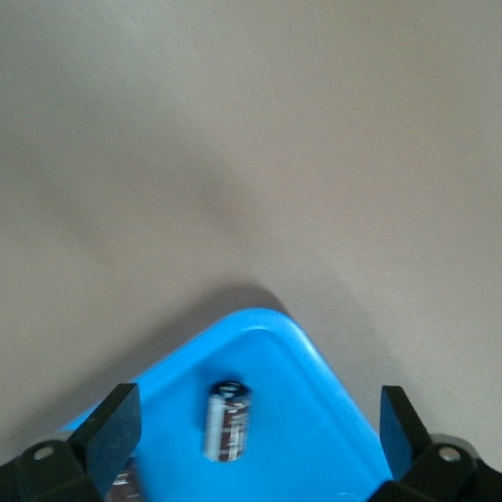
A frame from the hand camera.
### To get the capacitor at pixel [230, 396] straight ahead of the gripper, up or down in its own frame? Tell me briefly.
Go down.

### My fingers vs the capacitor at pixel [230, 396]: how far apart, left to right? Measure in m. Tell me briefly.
It's 0.029 m left.

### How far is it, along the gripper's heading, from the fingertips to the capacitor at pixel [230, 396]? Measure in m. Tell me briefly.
Something like 0.117 m.

